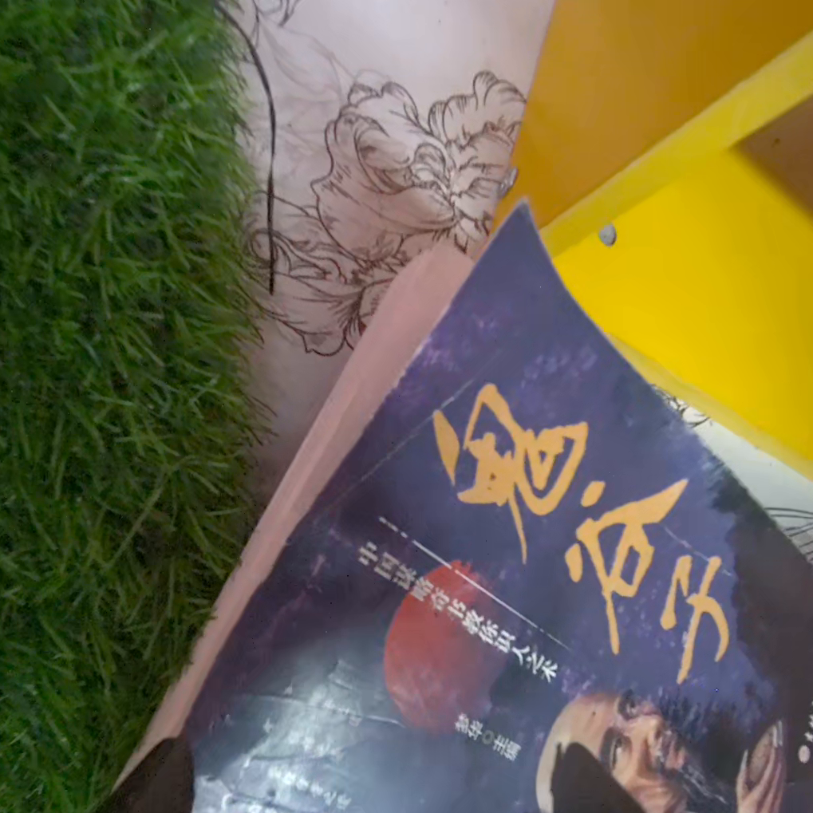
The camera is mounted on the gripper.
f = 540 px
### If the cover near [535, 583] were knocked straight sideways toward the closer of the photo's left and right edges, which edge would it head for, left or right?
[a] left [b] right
b

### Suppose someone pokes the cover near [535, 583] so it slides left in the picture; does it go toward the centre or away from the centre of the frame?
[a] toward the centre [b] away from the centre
a

